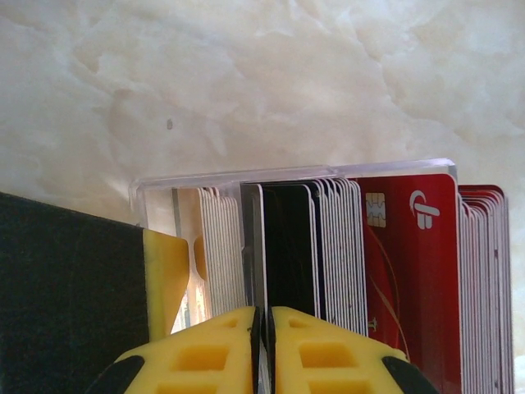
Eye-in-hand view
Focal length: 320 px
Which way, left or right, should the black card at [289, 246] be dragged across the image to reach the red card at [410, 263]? right
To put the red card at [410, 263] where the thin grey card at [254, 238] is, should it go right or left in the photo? left
